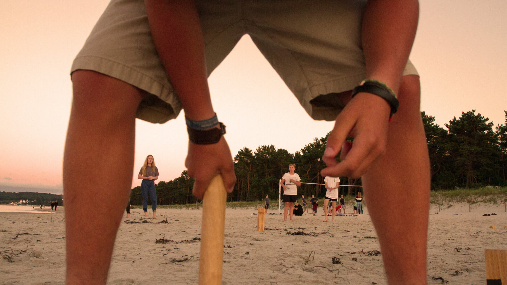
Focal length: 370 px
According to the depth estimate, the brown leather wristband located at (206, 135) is 690mm from the camera.
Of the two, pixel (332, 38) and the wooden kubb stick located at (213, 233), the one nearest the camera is the wooden kubb stick located at (213, 233).
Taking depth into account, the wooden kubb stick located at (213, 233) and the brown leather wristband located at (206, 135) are 189mm apart.
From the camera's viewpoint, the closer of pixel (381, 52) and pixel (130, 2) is pixel (381, 52).
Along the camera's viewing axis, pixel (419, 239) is 696mm out.
